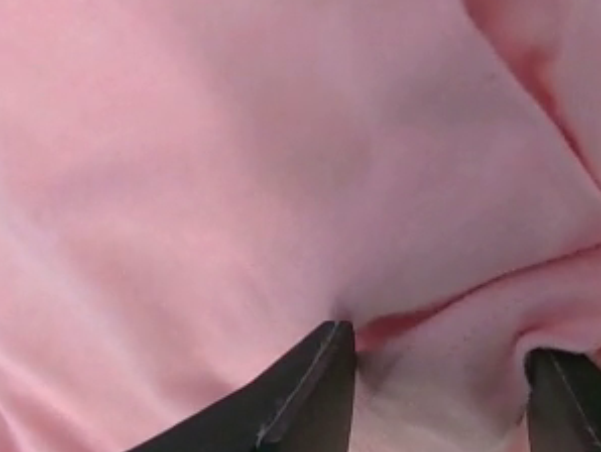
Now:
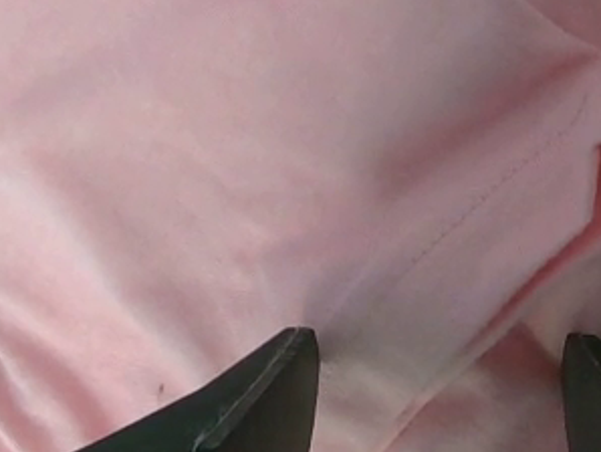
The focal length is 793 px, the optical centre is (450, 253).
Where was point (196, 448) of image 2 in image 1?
on the gripper
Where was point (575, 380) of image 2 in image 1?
on the gripper
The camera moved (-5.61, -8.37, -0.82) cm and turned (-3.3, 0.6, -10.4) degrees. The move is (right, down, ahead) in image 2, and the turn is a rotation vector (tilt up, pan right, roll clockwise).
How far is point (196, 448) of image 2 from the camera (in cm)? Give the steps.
In image 1: it moves with the camera, so can't triangulate
Estimated depth ≈ 8.7 cm
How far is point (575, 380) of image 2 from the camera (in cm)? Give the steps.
In image 1: it moves with the camera, so can't triangulate
Estimated depth ≈ 13.3 cm
